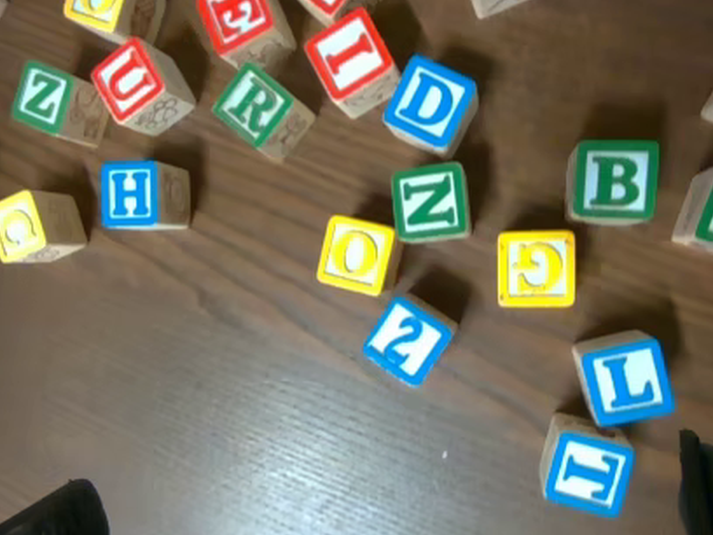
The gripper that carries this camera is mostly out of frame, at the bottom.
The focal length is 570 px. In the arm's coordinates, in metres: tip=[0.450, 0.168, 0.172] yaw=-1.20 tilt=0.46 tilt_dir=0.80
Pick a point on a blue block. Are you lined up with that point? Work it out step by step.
Blue block: at (409, 338)
Where the gripper would land: (449, 370)
Gap right in the picture ~ -0.015 m
Gap up in the picture ~ 0.017 m
Picture right, in the arm's axes = (cos(yaw), sin(yaw)) = (cos(-1.20), sin(-1.20)) = (0.362, -0.932)
Picture up, in the arm's axes = (-sin(yaw), cos(yaw)) = (0.932, 0.362)
Move = gap right * picture right + gap up * picture up = -0.015 * (0.362, -0.932) + 0.017 * (0.932, 0.362) = (0.010, 0.020) m
Goal = tip + move = (0.450, 0.168) + (0.010, 0.020) = (0.460, 0.188) m
Distance to move = sqrt(0.010**2 + 0.020**2) = 0.022 m
Lined up (within 0.02 m)? 0.022 >= 0.02, so no
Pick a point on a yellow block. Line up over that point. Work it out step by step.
Yellow block: at (535, 252)
Where the gripper would land: (449, 370)
Gap right in the picture ~ 0.036 m
Gap up in the picture ~ 0.052 m
Picture right, in the arm's axes = (cos(yaw), sin(yaw)) = (cos(-1.20), sin(-1.20)) = (0.362, -0.932)
Picture up, in the arm's axes = (-sin(yaw), cos(yaw)) = (0.932, 0.362)
Move = gap right * picture right + gap up * picture up = 0.036 * (0.362, -0.932) + 0.052 * (0.932, 0.362) = (0.061, -0.015) m
Goal = tip + move = (0.450, 0.168) + (0.061, -0.015) = (0.511, 0.153) m
Distance to move = sqrt(0.061**2 + (-0.015)**2) = 0.063 m
Already lined up (within 0.02 m)? 0.063 >= 0.02, so no
